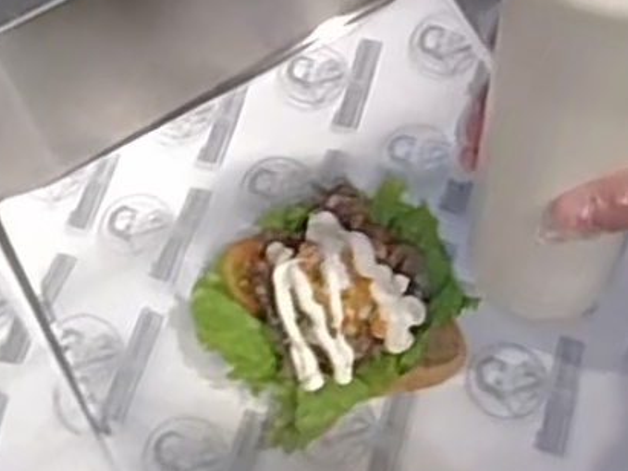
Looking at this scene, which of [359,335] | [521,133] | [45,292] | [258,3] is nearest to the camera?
[521,133]

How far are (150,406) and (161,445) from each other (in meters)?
0.022

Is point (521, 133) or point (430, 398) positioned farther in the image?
point (430, 398)

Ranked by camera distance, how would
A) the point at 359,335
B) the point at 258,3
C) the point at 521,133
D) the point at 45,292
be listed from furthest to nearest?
the point at 258,3 → the point at 45,292 → the point at 359,335 → the point at 521,133

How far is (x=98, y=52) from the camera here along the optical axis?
648mm

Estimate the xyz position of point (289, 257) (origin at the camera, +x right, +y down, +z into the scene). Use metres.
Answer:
(-0.012, 0.011, 0.537)

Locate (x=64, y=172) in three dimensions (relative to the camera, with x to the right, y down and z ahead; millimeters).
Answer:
(-149, -38, 634)

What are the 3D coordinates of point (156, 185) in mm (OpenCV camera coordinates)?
(-93, -30, 624)

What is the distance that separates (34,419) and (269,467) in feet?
0.423

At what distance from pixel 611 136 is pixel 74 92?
0.382 meters

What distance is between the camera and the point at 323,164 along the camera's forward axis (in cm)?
62.6

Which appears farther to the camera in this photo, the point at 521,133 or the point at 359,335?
the point at 359,335

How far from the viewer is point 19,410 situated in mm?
574

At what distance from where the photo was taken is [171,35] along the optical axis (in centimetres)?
66.0

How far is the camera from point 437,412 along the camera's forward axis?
55.2cm

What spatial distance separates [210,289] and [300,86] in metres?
0.154

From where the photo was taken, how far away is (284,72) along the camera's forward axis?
25.48 inches

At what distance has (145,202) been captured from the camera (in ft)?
2.037

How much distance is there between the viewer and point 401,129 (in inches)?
24.47

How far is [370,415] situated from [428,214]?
0.120 meters

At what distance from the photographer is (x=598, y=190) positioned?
378 millimetres

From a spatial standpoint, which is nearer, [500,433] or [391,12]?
[500,433]

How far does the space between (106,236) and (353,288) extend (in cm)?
16.7
